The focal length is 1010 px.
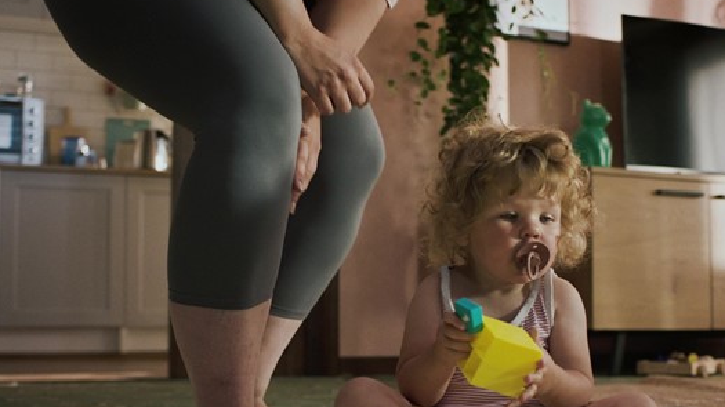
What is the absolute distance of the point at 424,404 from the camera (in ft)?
2.92

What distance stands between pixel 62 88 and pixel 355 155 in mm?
3819

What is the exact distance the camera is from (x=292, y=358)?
2772mm

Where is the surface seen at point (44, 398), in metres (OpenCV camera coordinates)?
(-0.66, 0.41, 2.12)

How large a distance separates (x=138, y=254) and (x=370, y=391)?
325 centimetres

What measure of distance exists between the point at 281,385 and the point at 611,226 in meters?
1.01

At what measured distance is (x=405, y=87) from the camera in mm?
2878

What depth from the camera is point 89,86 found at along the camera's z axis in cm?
473

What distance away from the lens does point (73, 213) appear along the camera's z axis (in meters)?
3.95

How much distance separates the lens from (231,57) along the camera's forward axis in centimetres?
89

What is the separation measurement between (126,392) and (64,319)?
1.77 meters

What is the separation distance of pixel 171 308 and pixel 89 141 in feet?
12.7

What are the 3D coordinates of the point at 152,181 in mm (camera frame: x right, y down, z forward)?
(-831, -87, 4058)

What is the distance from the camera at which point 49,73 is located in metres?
4.68

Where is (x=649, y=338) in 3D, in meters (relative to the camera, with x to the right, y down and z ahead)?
(0.79, 0.37, 2.75)

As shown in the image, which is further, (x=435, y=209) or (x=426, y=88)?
(x=426, y=88)

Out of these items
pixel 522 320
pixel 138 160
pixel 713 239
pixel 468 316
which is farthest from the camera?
pixel 138 160

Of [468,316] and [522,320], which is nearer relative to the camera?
[468,316]

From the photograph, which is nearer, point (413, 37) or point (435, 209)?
point (435, 209)

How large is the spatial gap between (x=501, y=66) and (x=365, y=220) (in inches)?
20.9

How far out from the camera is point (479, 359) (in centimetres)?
73

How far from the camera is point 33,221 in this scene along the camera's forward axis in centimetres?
389

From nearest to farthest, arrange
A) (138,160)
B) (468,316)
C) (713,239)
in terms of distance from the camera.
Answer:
(468,316)
(713,239)
(138,160)
